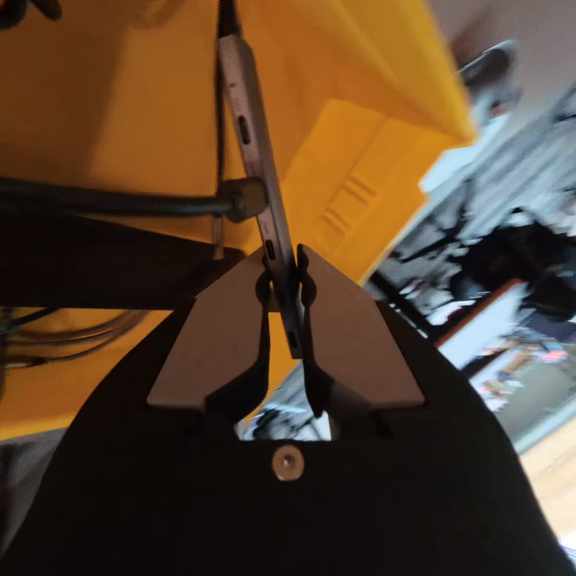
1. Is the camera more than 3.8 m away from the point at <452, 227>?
No
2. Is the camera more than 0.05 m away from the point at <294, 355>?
Yes
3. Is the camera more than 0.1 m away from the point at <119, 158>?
Yes
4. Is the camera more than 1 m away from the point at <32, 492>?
Yes
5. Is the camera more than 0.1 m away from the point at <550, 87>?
Yes
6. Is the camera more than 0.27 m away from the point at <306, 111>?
No
